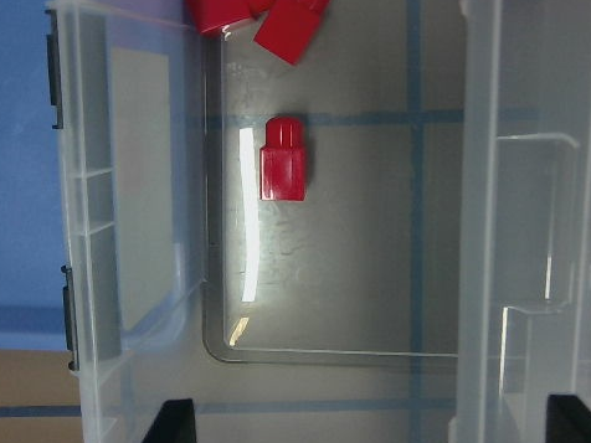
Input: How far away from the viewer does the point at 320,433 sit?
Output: 48 cm.
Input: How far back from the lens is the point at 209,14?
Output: 38 cm.
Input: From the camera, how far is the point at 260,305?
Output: 46 cm.
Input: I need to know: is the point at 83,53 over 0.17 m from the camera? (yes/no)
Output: Yes.
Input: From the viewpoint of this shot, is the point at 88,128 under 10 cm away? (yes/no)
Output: No.
